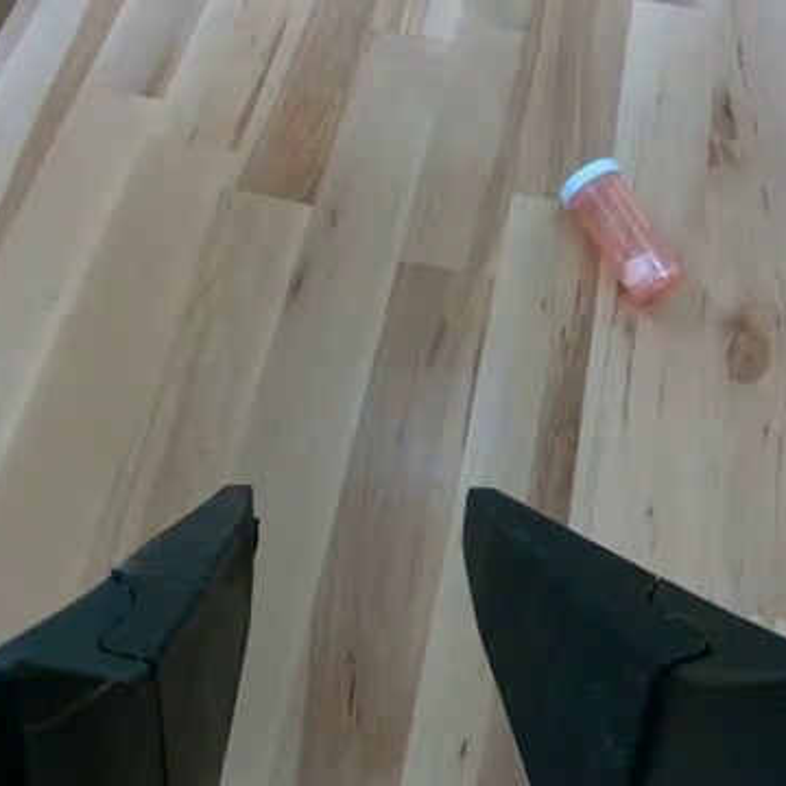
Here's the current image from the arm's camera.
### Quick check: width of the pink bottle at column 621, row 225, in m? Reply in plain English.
The pink bottle at column 621, row 225 has a width of 0.024 m.

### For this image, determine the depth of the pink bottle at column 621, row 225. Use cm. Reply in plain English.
The distance between the lens and the pink bottle at column 621, row 225 is 30.2 cm.

